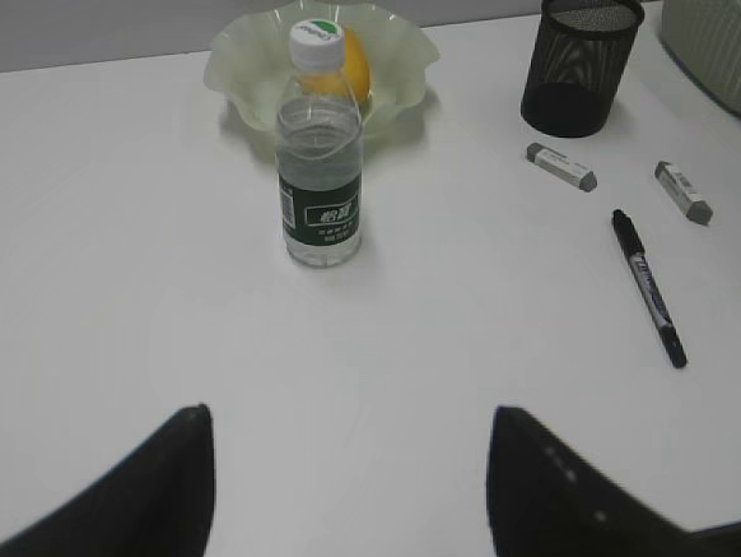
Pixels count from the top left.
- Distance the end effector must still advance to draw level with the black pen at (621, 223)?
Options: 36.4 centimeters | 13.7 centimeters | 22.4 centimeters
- 36.4 centimeters
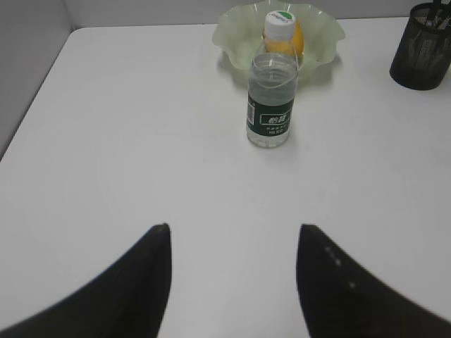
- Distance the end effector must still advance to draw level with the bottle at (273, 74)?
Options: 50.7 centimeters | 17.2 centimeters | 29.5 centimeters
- 29.5 centimeters
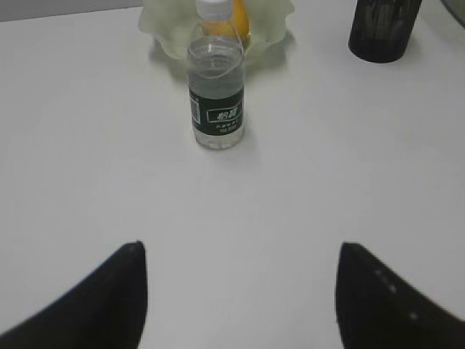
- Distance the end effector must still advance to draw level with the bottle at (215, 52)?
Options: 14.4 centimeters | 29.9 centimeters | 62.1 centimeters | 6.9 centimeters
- 29.9 centimeters
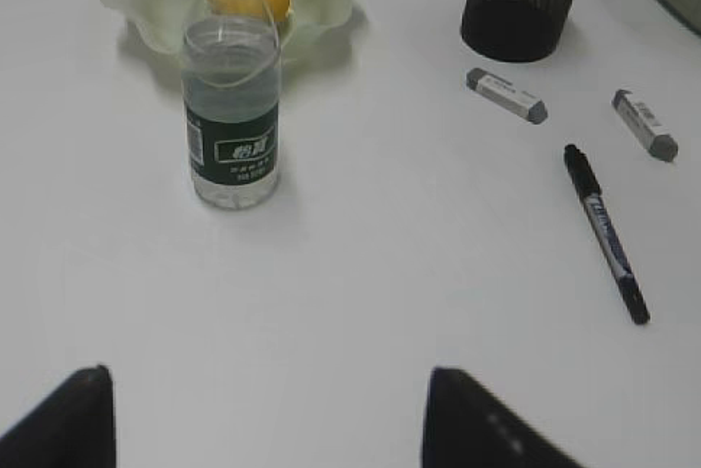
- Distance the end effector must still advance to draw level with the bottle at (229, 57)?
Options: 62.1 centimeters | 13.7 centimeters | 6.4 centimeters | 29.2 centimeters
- 29.2 centimeters
